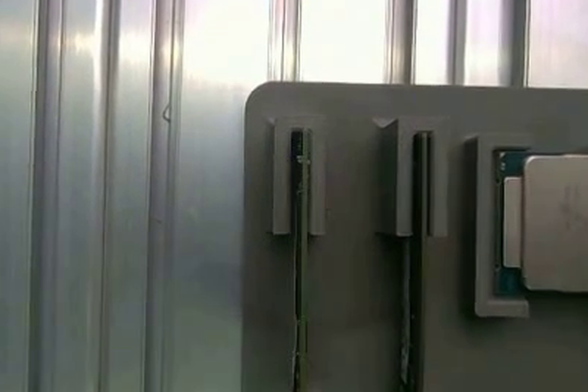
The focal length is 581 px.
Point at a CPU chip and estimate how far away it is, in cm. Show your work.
Pixel: (578, 223)
Endpoints: (576, 292), (578, 153)
Size in the image = √((578 − 576)² + (292 − 153)²) = 139 px
Real size ≈ 4.3 cm
Distance from the camera = focal length × real size ÷ size in the image = 581 × 4.3 ÷ 139 = 18.0 cm
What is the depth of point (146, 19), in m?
0.197
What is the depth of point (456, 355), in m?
0.192
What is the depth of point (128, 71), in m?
0.197
